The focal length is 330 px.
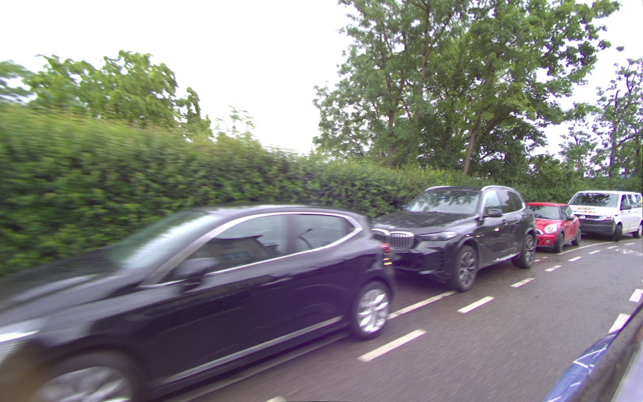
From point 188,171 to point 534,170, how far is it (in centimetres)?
2111

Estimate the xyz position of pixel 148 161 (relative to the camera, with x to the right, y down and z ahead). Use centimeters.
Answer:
(-301, -61, 593)

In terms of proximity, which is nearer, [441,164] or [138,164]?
[138,164]

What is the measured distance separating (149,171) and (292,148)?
411cm

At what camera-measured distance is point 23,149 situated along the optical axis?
16.0 feet

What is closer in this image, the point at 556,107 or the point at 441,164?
the point at 556,107

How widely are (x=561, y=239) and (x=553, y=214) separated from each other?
3.54 feet

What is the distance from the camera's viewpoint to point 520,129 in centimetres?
1716

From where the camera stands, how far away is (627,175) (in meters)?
22.1

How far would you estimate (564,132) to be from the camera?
2686cm

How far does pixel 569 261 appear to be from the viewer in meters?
8.01

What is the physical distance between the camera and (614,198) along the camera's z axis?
46.5ft

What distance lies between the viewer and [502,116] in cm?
1686

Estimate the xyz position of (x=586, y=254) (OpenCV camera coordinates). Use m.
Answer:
(7.45, 1.53, 9.20)

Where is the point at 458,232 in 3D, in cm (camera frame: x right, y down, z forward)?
(225, 54, 528)

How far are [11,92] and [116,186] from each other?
5492mm

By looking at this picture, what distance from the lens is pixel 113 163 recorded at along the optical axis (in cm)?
543

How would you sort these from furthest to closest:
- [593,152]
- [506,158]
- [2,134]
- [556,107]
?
1. [593,152]
2. [506,158]
3. [556,107]
4. [2,134]

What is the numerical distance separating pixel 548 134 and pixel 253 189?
52.8 feet

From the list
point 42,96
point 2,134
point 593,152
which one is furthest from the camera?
point 593,152

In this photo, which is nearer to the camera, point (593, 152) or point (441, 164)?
point (441, 164)

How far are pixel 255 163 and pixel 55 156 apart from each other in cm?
345

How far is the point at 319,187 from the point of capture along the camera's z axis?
8.54 m
